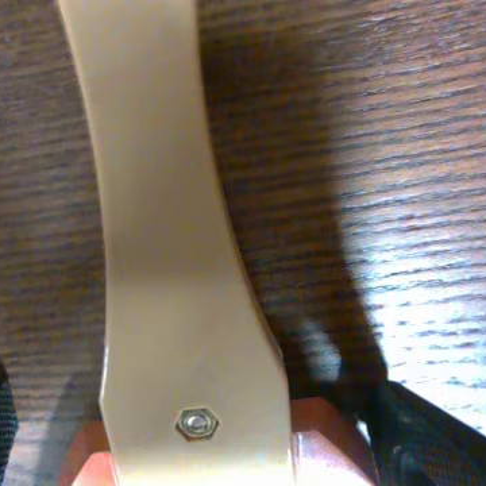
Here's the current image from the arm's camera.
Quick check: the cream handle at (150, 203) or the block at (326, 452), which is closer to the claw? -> the block
